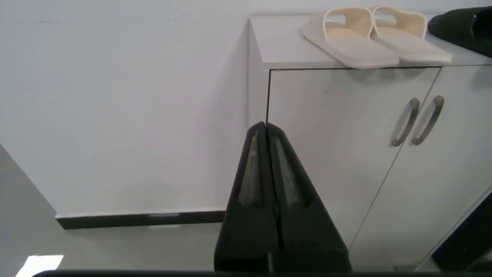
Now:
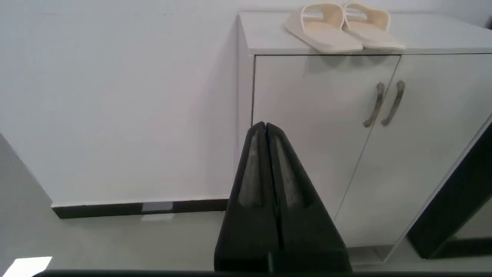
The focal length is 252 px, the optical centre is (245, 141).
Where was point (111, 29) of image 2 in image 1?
[111, 37]
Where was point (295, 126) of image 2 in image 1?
[314, 146]
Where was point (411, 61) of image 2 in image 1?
[453, 74]
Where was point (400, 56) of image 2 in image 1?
[440, 68]
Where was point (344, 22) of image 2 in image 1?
[373, 29]
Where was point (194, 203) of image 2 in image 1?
[202, 214]
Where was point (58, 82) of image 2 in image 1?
[57, 93]
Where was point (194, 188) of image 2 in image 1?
[201, 199]
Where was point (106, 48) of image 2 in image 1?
[106, 57]
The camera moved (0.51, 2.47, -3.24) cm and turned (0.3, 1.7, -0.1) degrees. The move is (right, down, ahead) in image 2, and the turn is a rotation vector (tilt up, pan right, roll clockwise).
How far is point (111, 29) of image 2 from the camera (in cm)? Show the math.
Match in image 1: (111, 37)
Lens distortion: small
With the camera's turn undone = (111, 37) rotated by (-0.3, -1.7, 0.1) degrees = (102, 37)
Parallax in x = 102 - 111 = -9 px, too small to triangulate
Depth by eye ≈ 36.1 cm
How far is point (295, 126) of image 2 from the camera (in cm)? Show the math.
Match in image 1: (314, 146)
Lens distortion: small
With the camera's turn undone = (314, 146) rotated by (-0.3, -1.7, 0.1) degrees = (306, 147)
Parallax in y = 147 - 126 = 21 px
Pixels from centre = 147 - 141 = 6 px
Depth = (focal length · move down - pixels from centre · move ahead) / parallax = (252 · 2.47 - 6 · (-3.24)) / 21 = (622.44 - (-19.44)) / 21 = 641.88 / 21 = 30.6 cm
